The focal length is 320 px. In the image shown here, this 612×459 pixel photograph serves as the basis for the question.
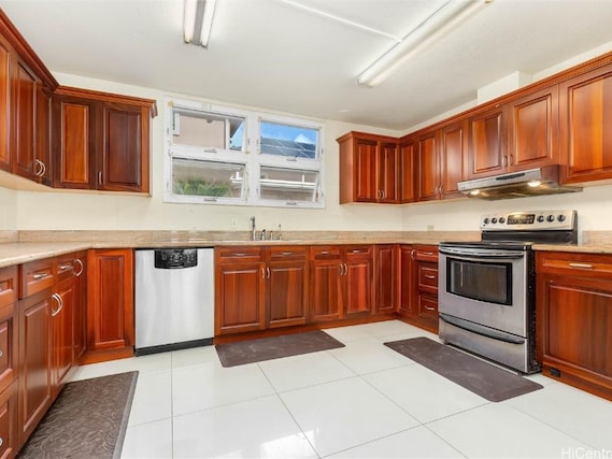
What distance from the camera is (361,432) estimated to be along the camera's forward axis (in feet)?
5.64

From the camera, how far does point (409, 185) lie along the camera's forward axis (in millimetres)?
4205

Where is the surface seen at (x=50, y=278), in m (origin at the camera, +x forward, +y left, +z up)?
(1.83, 1.48, -0.29)

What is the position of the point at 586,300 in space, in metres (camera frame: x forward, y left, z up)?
(2.15, -1.90, -0.48)

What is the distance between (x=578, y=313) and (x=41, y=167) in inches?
164

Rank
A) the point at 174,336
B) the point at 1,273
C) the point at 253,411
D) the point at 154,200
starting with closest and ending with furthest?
the point at 1,273 < the point at 253,411 < the point at 174,336 < the point at 154,200

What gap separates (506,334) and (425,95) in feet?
8.41

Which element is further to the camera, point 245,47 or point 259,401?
point 245,47

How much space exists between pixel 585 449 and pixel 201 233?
3.43m

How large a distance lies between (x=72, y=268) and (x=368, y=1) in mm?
2740

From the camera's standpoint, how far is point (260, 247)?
3.18 m

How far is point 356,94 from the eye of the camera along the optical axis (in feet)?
11.6

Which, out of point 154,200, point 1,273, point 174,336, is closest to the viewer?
point 1,273

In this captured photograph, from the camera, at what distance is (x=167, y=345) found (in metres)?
2.83

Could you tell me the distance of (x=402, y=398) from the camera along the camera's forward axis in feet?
6.81

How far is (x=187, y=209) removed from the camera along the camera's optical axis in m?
3.55

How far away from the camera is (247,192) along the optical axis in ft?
12.5

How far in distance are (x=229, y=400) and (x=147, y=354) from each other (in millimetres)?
1163

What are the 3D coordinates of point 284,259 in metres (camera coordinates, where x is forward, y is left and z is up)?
(3.30, 0.22, -0.31)

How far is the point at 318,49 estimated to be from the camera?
2676 millimetres

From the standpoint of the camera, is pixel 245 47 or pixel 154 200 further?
pixel 154 200

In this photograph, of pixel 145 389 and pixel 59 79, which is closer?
pixel 145 389

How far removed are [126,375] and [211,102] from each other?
290 cm
